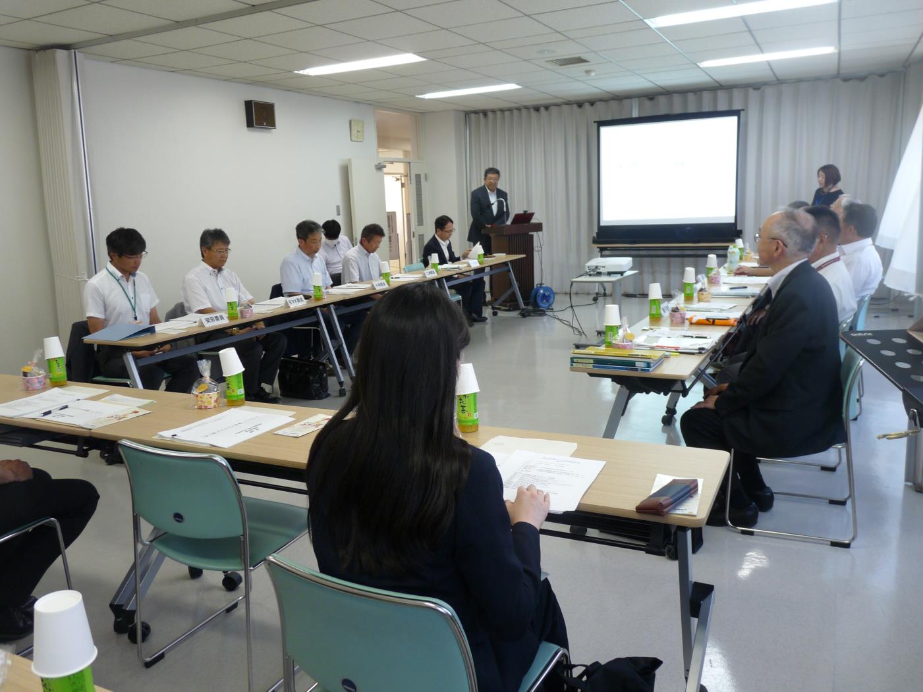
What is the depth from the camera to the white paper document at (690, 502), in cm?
157.6
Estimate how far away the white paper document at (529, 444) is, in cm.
201.6
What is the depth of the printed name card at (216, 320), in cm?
438.7
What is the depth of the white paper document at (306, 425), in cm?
228.5
